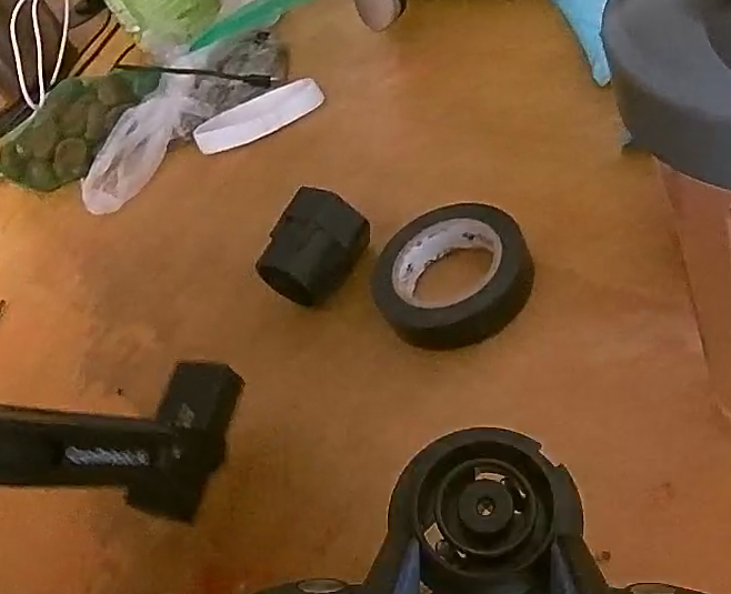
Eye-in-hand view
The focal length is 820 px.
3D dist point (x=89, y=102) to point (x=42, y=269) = 134 mm.
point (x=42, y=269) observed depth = 565 mm.
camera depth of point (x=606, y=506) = 290 mm.
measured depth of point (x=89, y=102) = 605 mm.
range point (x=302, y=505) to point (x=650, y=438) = 148 mm.
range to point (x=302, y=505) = 349 mm.
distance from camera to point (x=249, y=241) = 476 mm.
